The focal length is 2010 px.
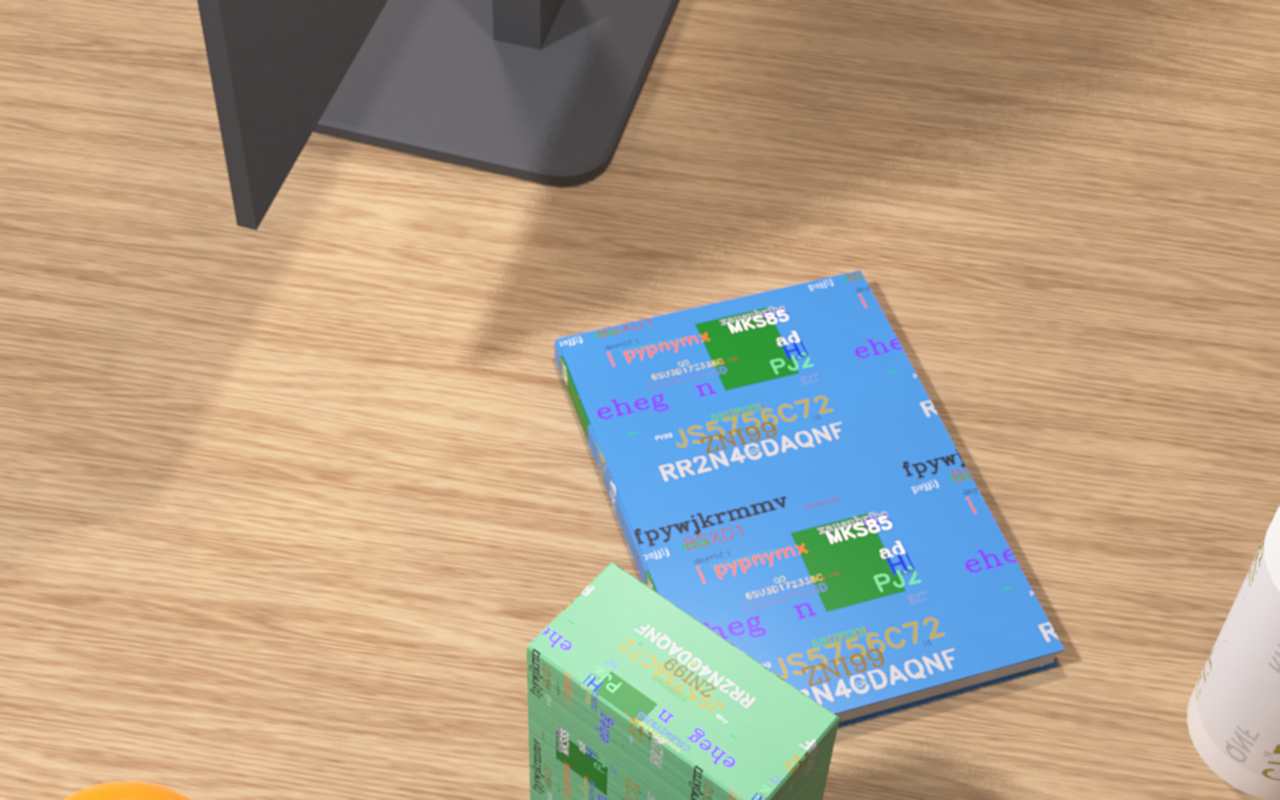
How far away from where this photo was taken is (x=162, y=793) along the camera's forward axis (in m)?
0.690

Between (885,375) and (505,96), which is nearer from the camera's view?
(885,375)

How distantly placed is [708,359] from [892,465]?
9.5 cm

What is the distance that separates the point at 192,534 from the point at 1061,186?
0.446m

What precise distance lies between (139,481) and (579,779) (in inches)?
11.88

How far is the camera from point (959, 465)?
85.2 centimetres

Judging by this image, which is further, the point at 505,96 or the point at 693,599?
the point at 505,96

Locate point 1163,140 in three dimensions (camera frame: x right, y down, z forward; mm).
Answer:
(260, -129, 1002)

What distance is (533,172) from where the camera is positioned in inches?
37.91

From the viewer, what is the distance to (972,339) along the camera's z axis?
3.001 ft

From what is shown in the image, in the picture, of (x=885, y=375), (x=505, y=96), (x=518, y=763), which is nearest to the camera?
(x=518, y=763)

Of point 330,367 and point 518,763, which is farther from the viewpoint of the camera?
point 330,367

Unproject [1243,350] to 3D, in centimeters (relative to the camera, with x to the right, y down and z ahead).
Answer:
(27.4, -2.2, 91.5)

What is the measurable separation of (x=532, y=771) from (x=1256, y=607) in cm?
26.4

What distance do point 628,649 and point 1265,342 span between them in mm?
443

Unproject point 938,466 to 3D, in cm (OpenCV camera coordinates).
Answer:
(12.6, 2.8, 85.1)

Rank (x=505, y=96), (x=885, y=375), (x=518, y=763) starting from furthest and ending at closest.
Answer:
(x=505, y=96) > (x=885, y=375) > (x=518, y=763)

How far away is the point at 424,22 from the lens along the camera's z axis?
3.367 feet

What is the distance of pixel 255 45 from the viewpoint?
71.7 cm

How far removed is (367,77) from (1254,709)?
1.713 ft

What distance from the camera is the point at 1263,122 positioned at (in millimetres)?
1013

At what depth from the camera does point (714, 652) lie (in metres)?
0.598

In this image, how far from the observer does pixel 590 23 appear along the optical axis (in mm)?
1030
